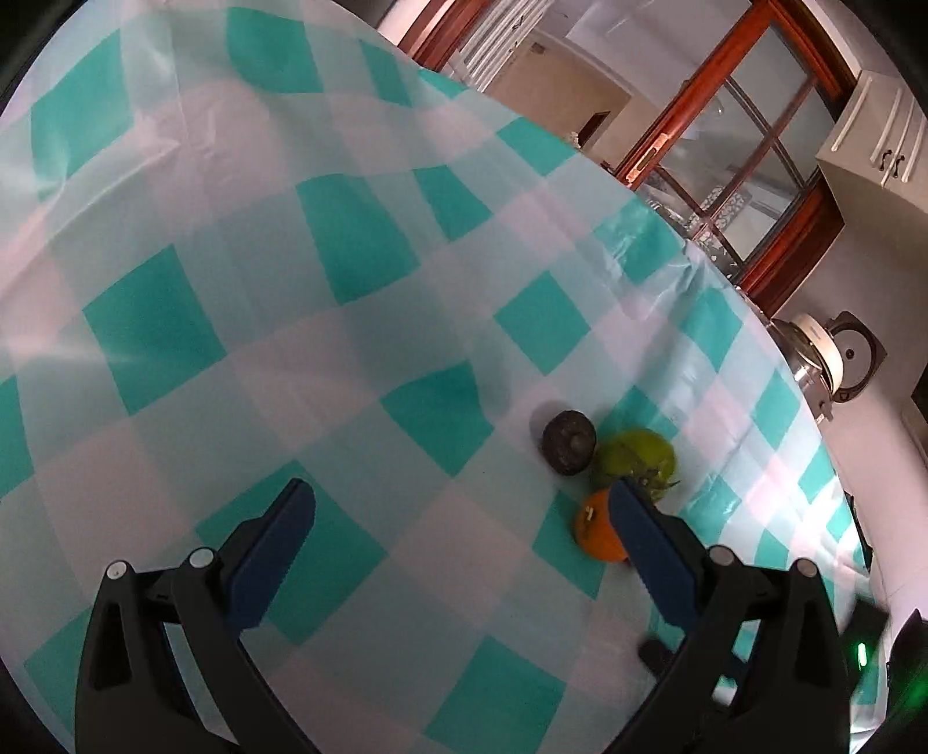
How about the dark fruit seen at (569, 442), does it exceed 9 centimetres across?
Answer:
no
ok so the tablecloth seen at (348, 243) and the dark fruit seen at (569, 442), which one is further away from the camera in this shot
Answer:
the dark fruit
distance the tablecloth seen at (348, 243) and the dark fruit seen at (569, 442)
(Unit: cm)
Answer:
I get 16.8 centimetres.
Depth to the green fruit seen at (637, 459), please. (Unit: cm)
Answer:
About 20.1 centimetres.
